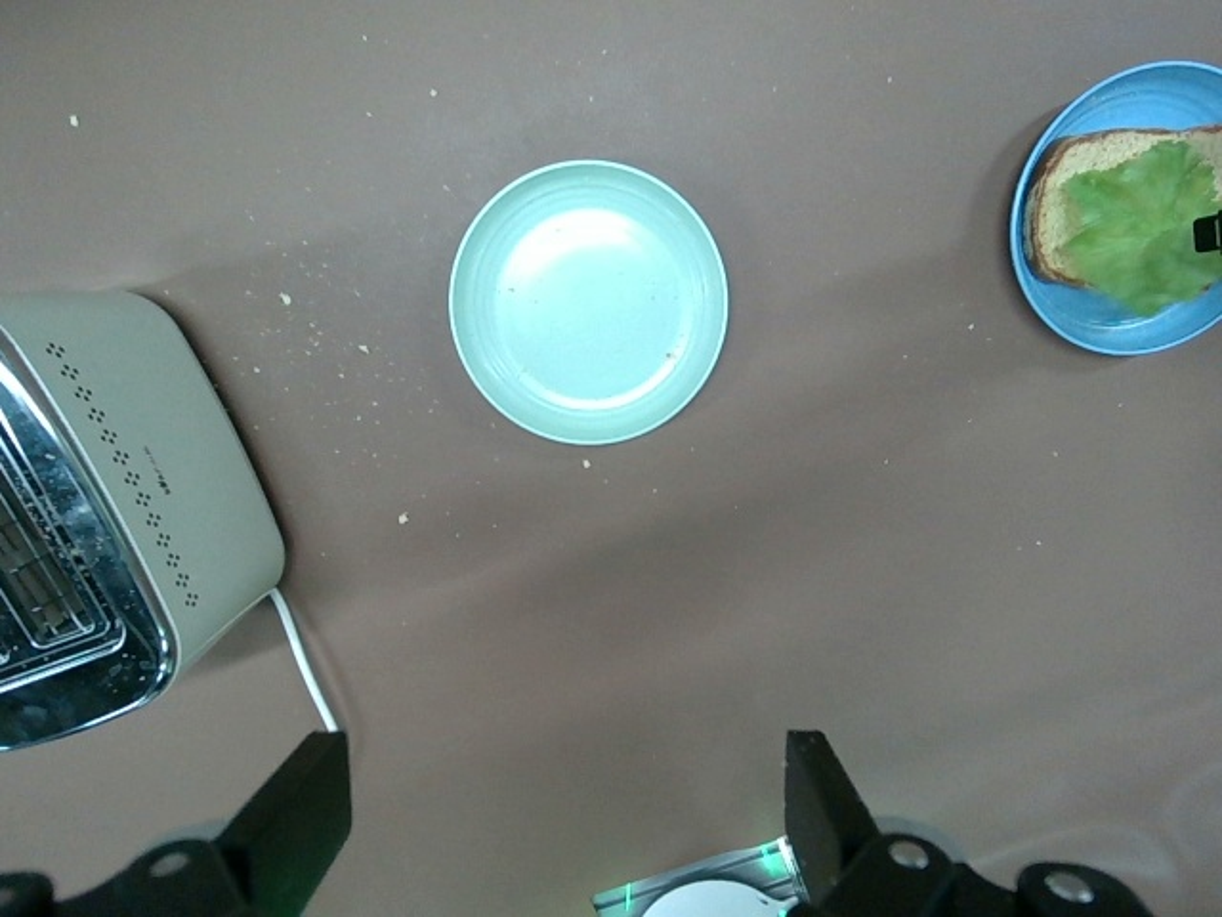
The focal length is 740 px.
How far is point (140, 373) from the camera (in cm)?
46.0
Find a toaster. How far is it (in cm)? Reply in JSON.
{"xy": [142, 543], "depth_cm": 41.1}
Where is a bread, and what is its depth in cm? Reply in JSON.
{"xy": [1054, 220], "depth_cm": 52.0}
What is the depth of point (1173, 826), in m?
0.674
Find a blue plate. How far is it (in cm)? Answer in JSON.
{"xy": [587, 285], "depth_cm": 53.7}
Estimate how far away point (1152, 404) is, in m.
0.577
